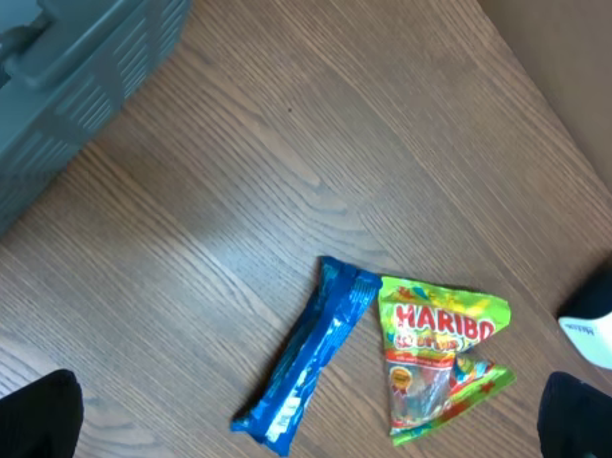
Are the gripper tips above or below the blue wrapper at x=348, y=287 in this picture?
below

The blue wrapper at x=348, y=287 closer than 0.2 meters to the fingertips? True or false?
false

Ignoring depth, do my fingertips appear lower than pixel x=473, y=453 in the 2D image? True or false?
false

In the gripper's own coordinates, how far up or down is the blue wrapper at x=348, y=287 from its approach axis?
0.146 meters down

